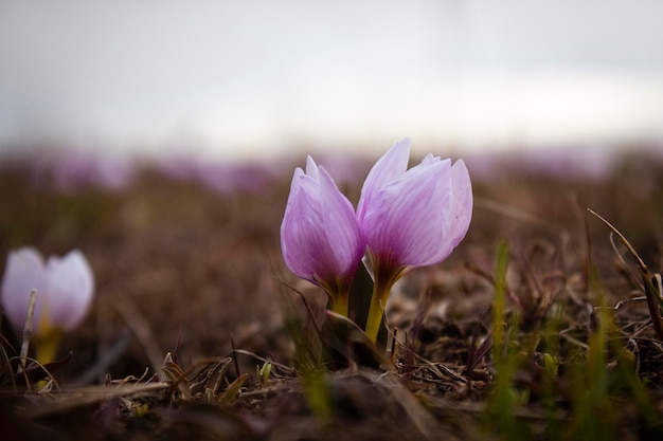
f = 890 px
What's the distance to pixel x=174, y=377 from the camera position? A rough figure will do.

27 centimeters

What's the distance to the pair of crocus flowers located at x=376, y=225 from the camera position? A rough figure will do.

27 centimeters

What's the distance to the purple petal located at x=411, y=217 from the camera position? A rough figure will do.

26 centimeters

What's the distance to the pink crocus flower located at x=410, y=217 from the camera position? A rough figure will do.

26 centimeters

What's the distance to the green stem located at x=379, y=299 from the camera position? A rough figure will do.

27 centimeters

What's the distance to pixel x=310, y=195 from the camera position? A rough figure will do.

26 centimeters

